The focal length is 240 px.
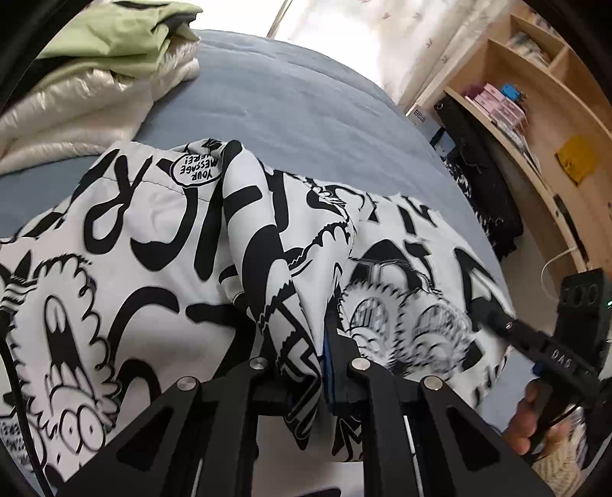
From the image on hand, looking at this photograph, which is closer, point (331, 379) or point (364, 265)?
point (331, 379)

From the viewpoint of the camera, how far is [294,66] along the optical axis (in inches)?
19.69

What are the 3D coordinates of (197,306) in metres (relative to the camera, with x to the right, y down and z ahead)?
(-0.064, 0.028, 0.129)

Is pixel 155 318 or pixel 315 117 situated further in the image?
pixel 315 117

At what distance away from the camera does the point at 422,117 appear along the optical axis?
0.979m

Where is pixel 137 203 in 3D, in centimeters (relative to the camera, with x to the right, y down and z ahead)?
(-12.6, -4.2, 14.2)

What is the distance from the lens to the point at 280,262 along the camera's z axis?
0.100 m

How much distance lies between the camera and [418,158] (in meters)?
0.506

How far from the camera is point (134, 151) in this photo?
0.161m

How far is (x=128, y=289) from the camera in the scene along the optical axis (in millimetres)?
114

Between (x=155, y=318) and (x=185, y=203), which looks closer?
(x=155, y=318)

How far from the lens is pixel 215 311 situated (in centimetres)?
13.2

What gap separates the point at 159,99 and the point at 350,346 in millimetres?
359

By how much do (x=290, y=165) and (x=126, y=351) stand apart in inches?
9.36

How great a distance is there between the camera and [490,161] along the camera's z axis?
681 millimetres

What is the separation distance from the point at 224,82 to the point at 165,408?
0.442 meters

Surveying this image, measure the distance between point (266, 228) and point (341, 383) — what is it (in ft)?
0.244
